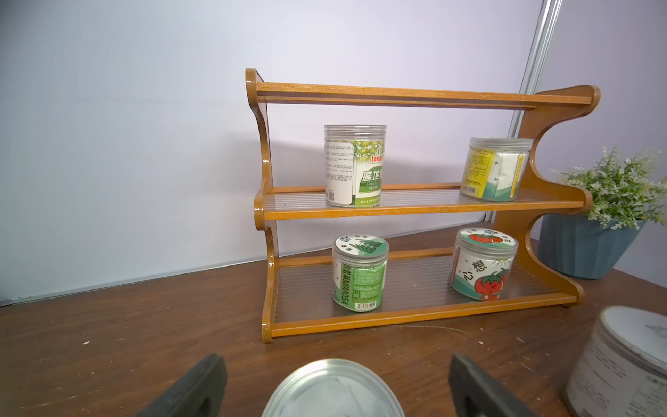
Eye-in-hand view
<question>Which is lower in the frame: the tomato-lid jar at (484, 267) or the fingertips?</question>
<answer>The fingertips</answer>
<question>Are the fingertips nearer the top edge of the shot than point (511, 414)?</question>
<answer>Yep</answer>
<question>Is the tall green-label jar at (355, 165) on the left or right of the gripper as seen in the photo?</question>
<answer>Right</answer>
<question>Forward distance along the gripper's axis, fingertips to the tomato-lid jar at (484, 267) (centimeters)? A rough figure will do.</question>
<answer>Around 22cm</answer>
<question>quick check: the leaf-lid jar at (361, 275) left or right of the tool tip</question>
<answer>Right</answer>
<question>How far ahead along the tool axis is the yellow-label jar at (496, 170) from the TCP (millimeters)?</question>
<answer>Around 282mm</answer>
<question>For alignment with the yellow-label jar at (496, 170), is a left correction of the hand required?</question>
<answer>Nope</answer>
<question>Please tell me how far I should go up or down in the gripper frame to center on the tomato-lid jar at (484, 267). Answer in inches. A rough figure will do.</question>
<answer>Down 5in</answer>
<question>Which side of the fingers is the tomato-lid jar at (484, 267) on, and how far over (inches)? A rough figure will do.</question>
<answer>Right 9in</answer>
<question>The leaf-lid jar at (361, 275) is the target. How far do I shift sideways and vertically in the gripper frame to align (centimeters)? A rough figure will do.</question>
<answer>Right 4cm and down 12cm</answer>
